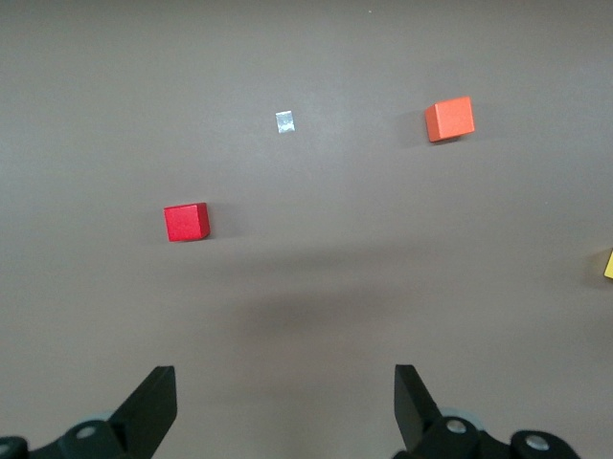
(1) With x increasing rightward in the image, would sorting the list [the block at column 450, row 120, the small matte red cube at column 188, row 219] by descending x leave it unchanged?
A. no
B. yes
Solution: B.
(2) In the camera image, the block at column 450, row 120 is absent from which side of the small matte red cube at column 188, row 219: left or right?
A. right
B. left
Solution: B.
